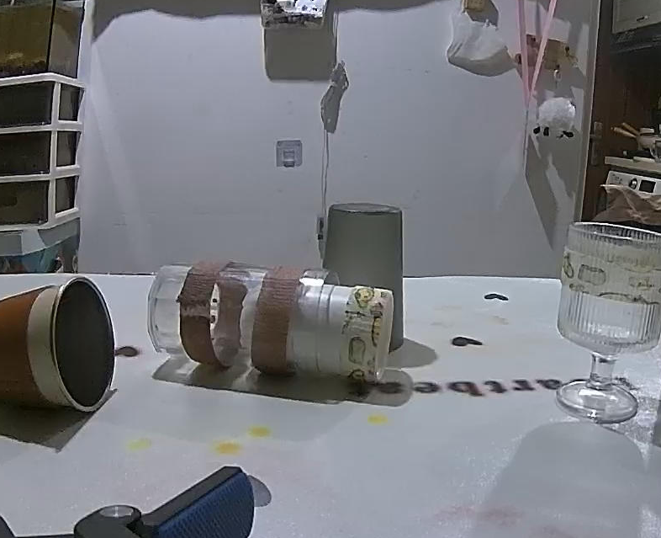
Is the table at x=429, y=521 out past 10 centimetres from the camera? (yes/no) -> yes
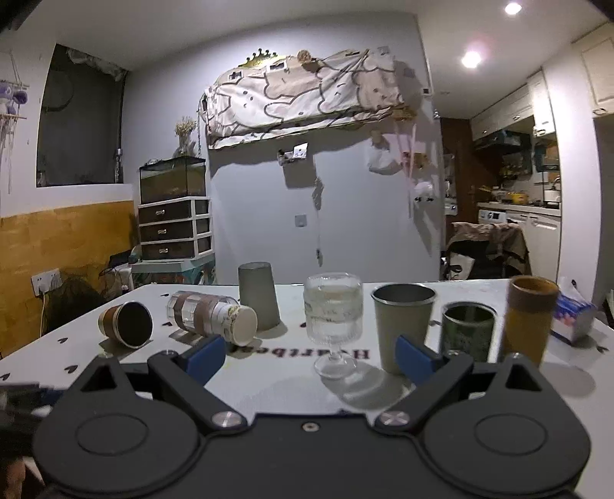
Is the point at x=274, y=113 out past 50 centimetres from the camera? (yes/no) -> yes
